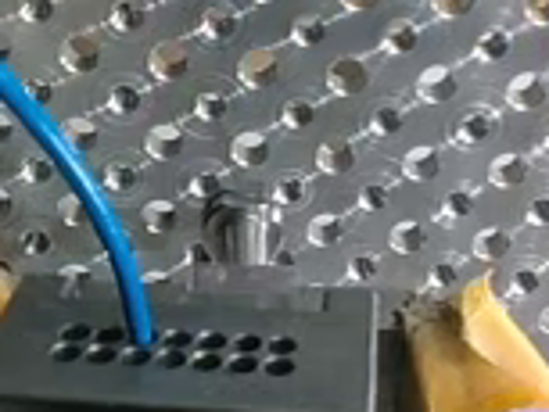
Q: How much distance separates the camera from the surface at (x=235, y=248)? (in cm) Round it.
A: 26
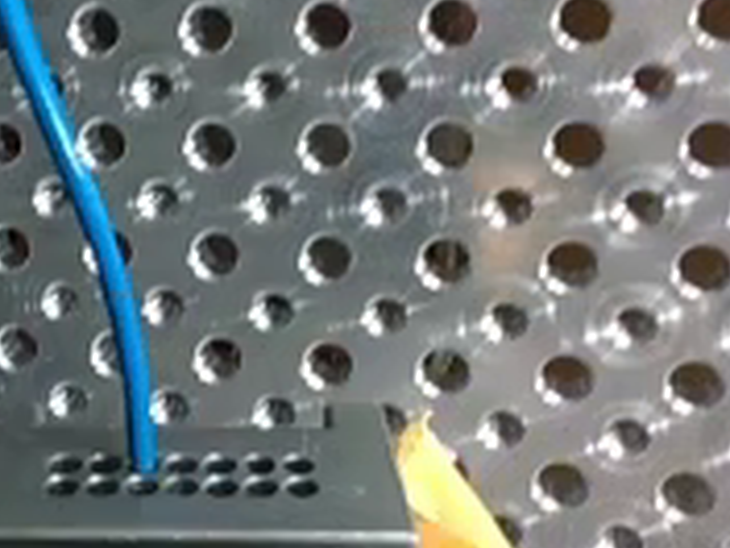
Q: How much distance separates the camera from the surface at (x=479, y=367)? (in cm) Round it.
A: 22
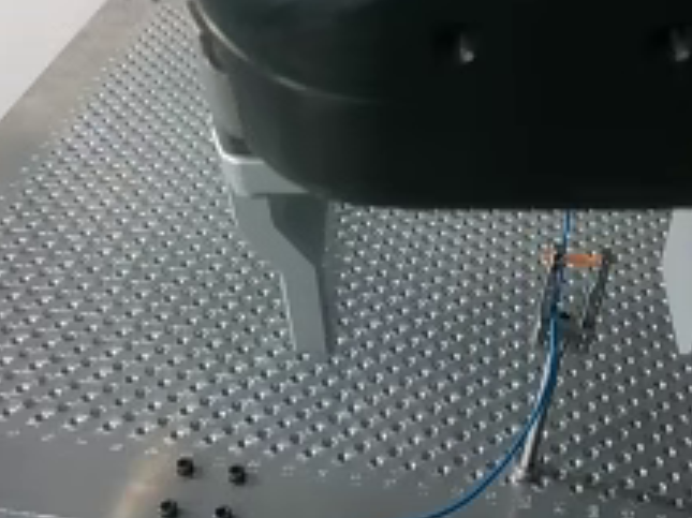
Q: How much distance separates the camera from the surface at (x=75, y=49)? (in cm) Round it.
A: 97
